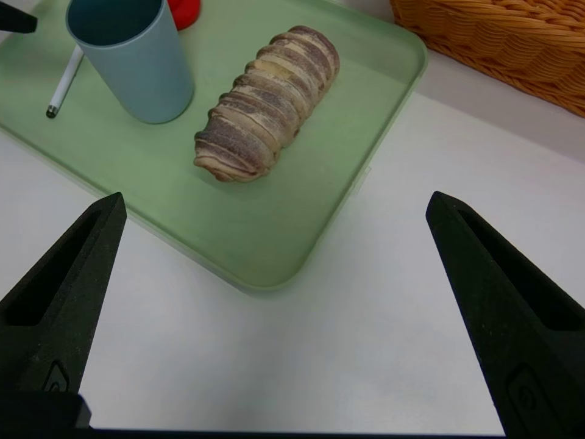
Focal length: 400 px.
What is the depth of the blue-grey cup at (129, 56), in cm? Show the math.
Real size ≈ 6.5 cm
Opposite edges: (95, 68), (179, 41)
Apparent size = √((179 - 95)² + (68 - 41)²) = 88 px
Depth = focal length · real size / apparent size = 400 · 6.5 / 88 = 29.5 cm
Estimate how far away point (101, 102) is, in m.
0.38
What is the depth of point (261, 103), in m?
0.30
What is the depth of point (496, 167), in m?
0.31
